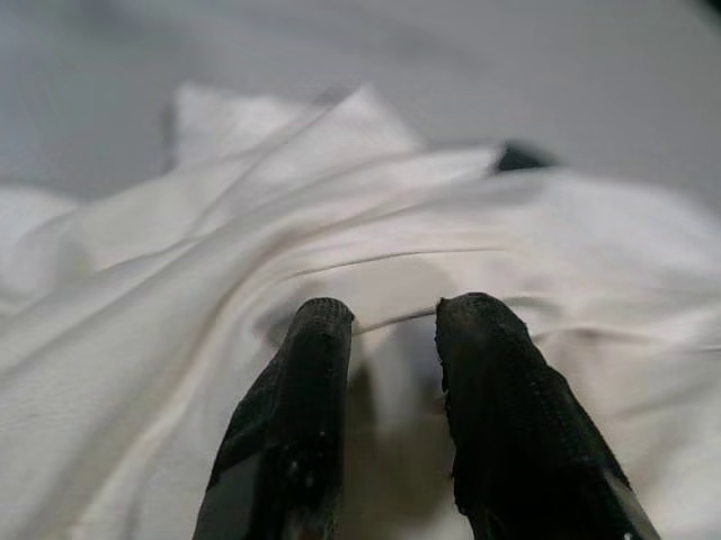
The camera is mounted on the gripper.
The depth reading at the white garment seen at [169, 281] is 10.4 cm.
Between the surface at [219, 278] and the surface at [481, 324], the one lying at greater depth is the surface at [219, 278].
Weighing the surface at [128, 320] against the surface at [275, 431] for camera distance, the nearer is the surface at [275, 431].
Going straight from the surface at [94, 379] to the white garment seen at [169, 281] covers 2.6 cm.
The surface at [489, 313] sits 9.1 cm from the camera.
